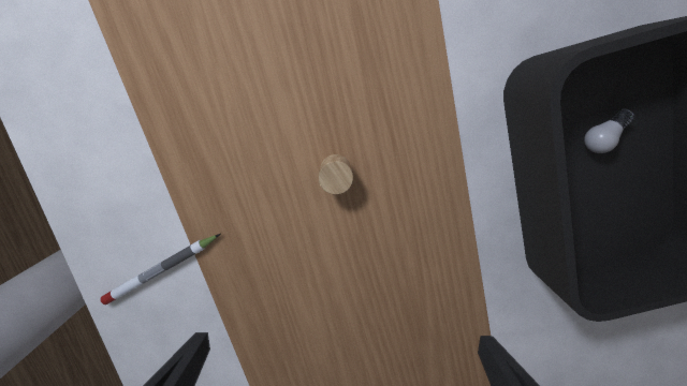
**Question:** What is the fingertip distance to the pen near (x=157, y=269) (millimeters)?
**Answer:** 265

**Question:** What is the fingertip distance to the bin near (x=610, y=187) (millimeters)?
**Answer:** 308

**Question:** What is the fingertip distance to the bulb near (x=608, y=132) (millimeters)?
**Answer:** 275

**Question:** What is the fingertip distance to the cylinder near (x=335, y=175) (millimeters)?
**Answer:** 178

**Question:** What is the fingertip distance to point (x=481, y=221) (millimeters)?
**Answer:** 246

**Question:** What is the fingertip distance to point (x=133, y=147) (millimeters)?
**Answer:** 264

